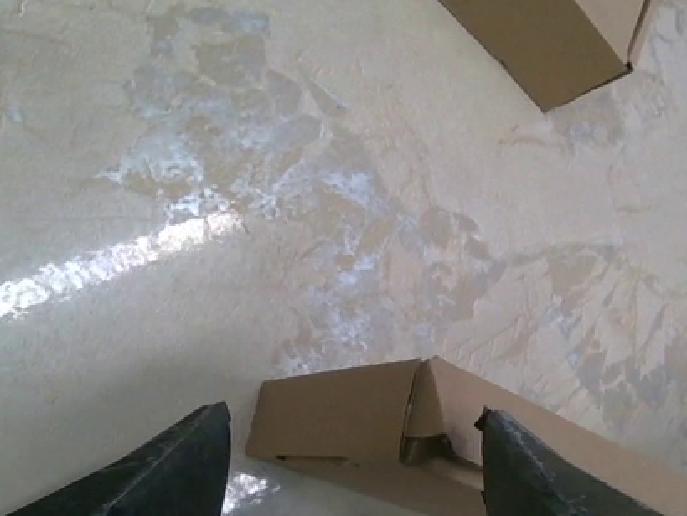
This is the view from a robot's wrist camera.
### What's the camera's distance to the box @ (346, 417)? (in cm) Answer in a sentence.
The box @ (346, 417) sits 17.3 centimetres from the camera.

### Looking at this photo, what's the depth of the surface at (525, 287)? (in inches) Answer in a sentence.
The estimated depth of the surface at (525, 287) from the camera is 12.1 inches.

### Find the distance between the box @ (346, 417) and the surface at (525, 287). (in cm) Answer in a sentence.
As the crow flies, the box @ (346, 417) to the surface at (525, 287) is 16.2 centimetres.

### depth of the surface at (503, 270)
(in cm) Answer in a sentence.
Looking through the camera, the surface at (503, 270) is about 30.1 centimetres away.

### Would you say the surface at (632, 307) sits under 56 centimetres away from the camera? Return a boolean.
True

